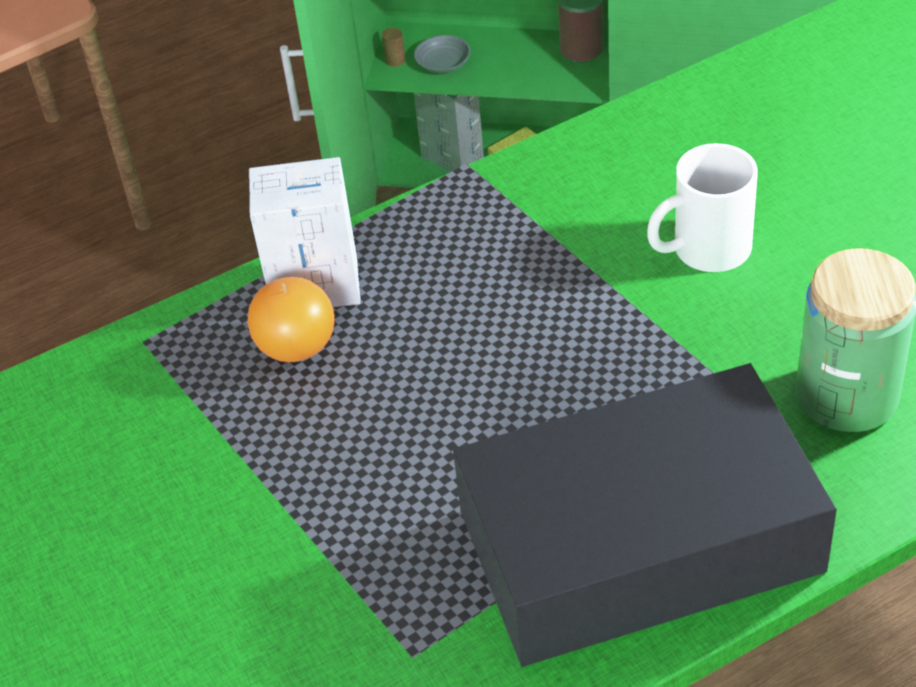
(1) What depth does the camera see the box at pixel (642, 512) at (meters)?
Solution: 1.29 m.
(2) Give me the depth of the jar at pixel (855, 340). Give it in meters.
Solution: 1.35 m.
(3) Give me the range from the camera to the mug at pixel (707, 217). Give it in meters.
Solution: 1.53 m.
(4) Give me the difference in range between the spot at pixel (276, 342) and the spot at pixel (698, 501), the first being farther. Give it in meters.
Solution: 0.20 m.
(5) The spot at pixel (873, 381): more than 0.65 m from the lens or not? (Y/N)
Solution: Y.
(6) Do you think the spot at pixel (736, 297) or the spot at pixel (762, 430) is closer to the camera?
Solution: The spot at pixel (762, 430).
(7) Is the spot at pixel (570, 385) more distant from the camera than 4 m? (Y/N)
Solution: N.
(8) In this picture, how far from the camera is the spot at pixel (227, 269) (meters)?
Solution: 2.90 m.
